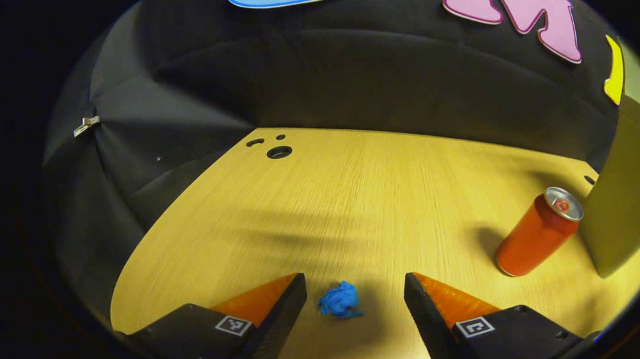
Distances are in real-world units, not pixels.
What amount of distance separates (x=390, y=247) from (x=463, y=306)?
0.15 m

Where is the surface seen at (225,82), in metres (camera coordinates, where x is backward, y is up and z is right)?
(-0.401, 0.245, -0.222)

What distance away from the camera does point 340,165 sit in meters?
0.38

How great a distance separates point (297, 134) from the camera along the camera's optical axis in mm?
498

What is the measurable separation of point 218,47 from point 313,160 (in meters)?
0.35

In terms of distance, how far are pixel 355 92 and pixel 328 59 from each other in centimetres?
9.2

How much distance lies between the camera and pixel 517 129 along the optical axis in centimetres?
31.1

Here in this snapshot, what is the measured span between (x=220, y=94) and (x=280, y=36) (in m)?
0.21

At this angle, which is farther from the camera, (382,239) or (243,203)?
(243,203)

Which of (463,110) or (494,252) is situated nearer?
(494,252)

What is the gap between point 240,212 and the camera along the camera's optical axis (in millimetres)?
302

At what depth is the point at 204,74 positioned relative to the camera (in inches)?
14.90

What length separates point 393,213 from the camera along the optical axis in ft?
0.89

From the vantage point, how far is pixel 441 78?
300 millimetres

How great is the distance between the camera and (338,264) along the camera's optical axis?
216 millimetres

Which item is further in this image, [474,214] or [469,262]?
[474,214]

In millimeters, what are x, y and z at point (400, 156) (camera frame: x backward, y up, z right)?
(-386, 53, 156)
